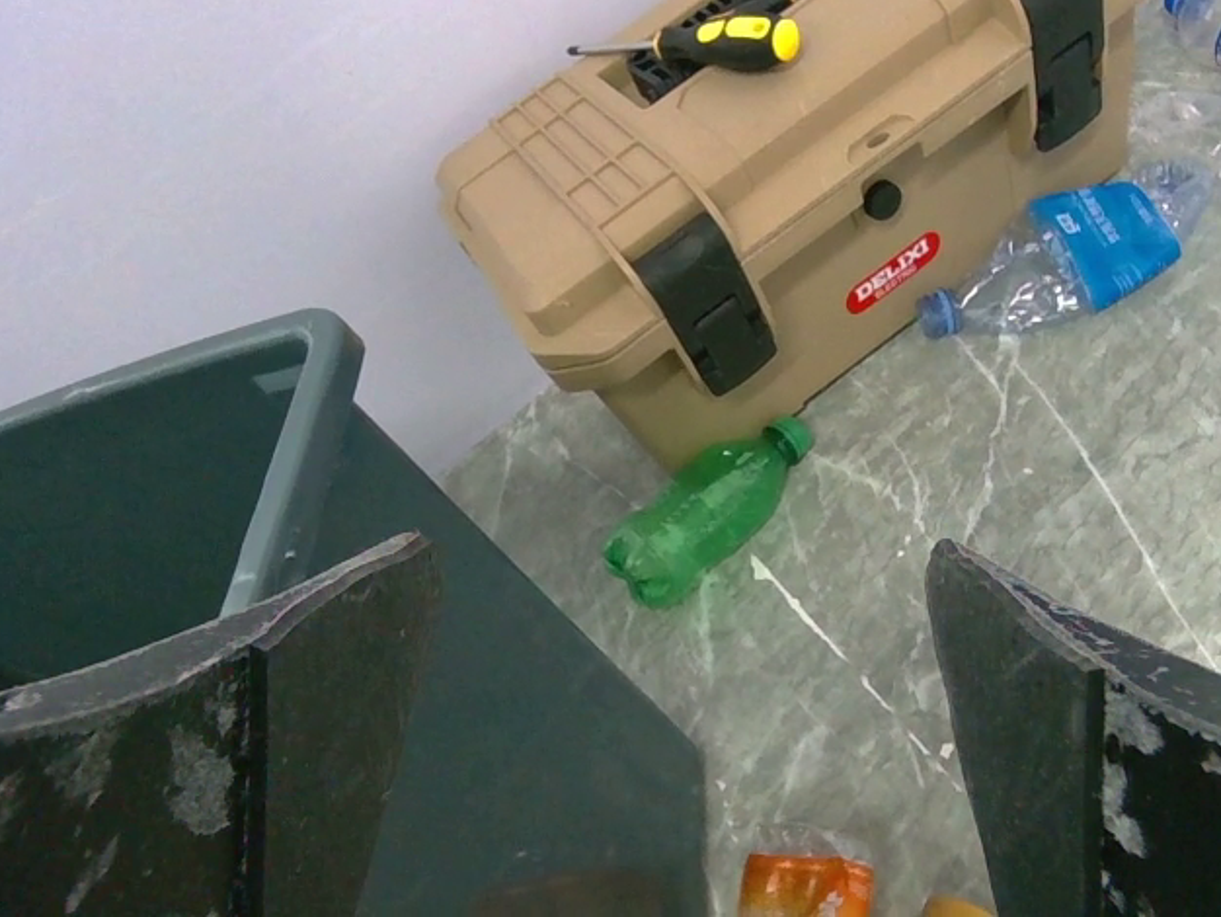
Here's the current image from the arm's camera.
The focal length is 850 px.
> Which side of the blue-capped bottle located at (1093,239) would you tap to send it away from the middle of the picture, right or left?
left
> Going left to right through the image, is the blue-capped bottle located at (1093,239) the first of the green cap located at (788,434) and the blue-capped bottle located at (1093,239) you would count?
no
